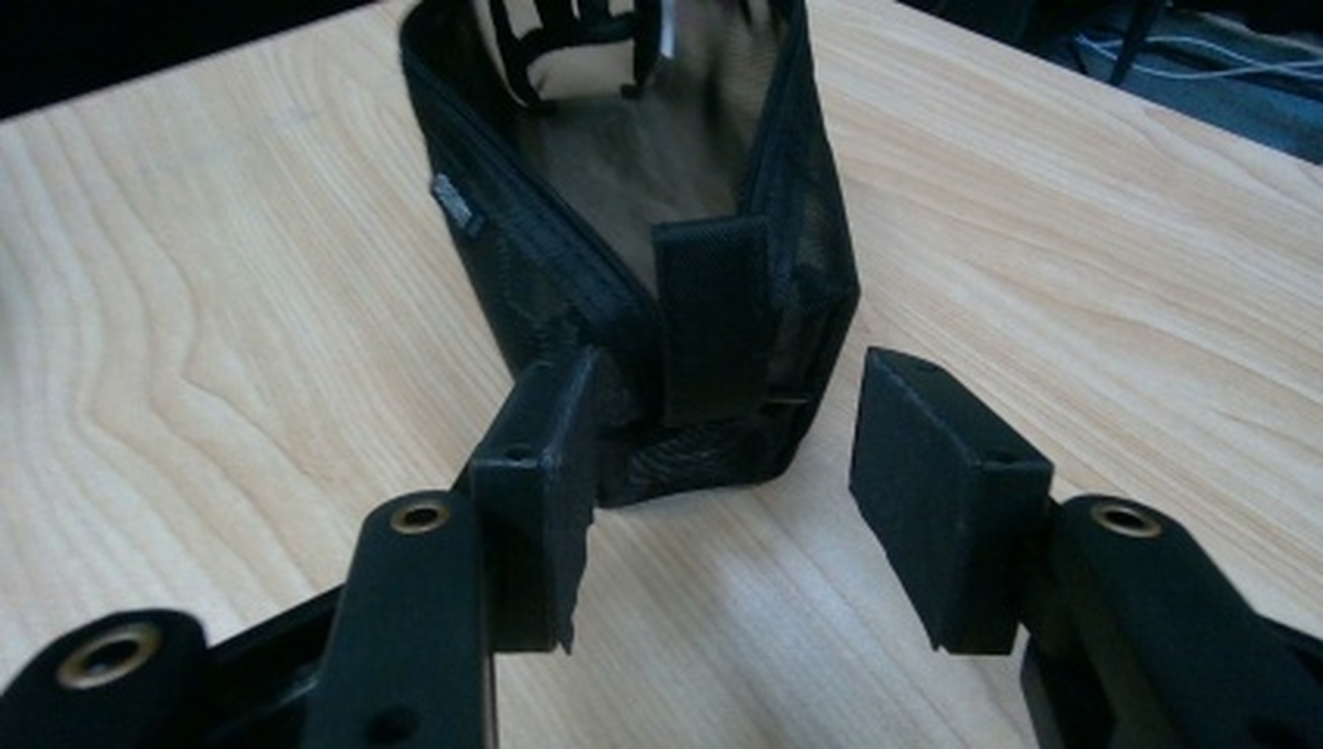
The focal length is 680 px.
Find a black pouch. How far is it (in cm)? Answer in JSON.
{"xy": [634, 188], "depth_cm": 24.3}
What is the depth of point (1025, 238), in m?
0.231
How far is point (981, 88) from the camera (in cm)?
29.3
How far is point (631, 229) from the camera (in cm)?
23.1
